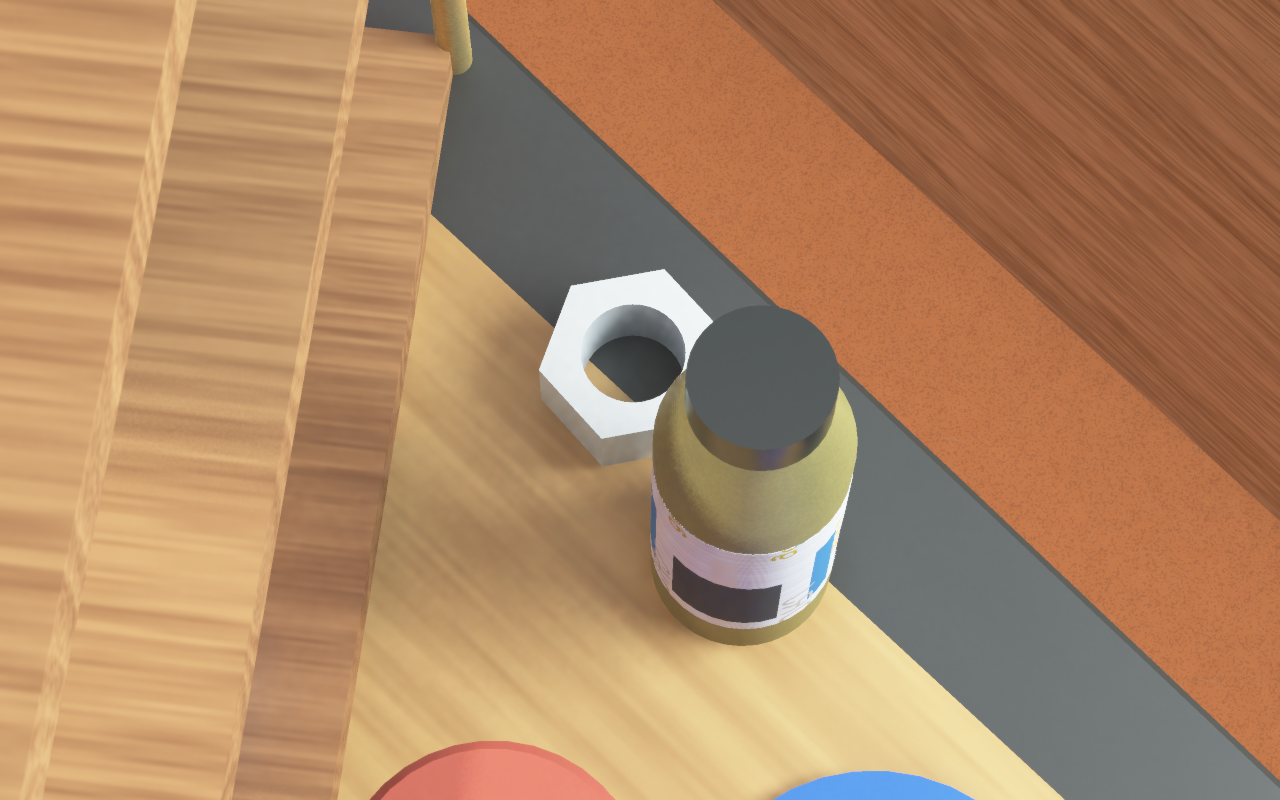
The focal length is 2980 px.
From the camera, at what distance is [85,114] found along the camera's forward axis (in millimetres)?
395

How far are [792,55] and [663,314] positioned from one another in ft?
3.057

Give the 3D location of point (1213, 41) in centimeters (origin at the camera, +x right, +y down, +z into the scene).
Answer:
(23.8, -14.9, 123.7)

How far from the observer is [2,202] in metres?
0.391

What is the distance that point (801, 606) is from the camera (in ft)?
2.202

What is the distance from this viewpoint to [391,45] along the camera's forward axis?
0.725 meters

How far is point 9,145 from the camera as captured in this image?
0.393 meters

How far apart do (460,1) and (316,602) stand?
5.74 inches

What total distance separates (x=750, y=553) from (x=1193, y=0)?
671mm

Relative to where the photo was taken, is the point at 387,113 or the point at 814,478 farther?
the point at 387,113

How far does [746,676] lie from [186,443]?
7.55 inches

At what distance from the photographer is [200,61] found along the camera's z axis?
56.1 centimetres

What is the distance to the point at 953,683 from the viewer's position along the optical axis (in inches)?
26.95

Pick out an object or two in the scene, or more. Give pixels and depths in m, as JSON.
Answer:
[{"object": "bottle", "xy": [750, 477], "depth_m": 0.591}]

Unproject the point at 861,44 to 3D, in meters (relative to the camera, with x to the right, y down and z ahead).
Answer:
(0.113, -0.182, 1.524)

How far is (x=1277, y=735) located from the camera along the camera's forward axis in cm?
150.2

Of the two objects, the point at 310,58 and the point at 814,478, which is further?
the point at 814,478

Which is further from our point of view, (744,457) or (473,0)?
(473,0)
